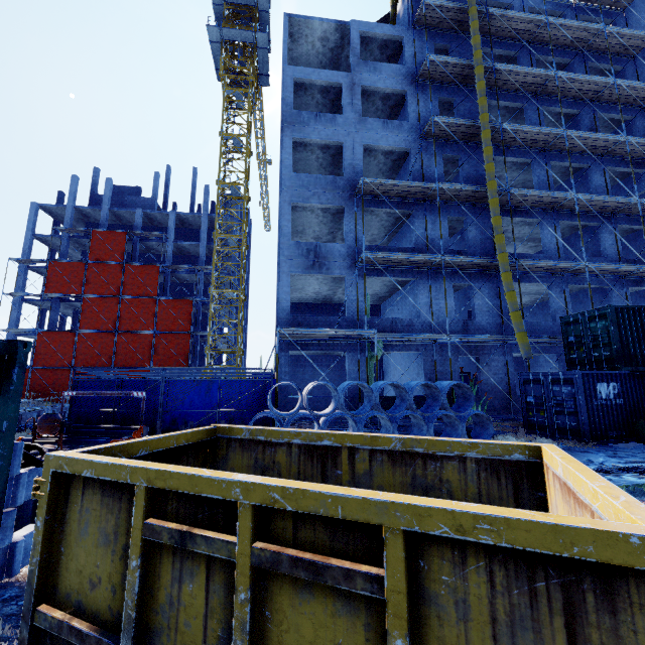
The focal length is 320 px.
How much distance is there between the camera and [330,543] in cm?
159

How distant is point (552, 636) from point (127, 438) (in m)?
12.2

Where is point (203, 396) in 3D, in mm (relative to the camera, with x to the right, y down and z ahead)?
(-4429, 2747, 11961)

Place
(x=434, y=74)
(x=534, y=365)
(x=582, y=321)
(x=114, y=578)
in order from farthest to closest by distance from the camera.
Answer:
(x=534, y=365) → (x=434, y=74) → (x=582, y=321) → (x=114, y=578)

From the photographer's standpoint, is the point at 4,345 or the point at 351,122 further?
the point at 351,122

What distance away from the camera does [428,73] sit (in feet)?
58.9

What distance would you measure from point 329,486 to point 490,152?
1982cm

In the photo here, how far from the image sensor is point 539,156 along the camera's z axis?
2008 cm

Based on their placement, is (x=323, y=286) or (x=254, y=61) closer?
(x=323, y=286)

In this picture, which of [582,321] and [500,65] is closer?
[582,321]

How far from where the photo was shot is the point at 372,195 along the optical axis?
59.4 ft

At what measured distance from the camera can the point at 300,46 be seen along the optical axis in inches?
848

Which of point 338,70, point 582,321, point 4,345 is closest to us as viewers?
point 4,345

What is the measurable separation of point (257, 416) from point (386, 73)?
21386 millimetres

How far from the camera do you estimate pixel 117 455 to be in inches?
111

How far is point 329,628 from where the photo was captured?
1.53 meters

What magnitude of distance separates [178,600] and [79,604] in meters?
0.89

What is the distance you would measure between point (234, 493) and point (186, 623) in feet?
2.68

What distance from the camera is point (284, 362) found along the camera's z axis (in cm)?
1580

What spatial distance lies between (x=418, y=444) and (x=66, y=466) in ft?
9.39

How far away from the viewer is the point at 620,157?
20609 mm

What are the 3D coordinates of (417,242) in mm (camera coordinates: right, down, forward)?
(5293, -4452, 17922)

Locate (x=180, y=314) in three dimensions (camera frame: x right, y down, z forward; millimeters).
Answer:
(-16273, -869, 37062)
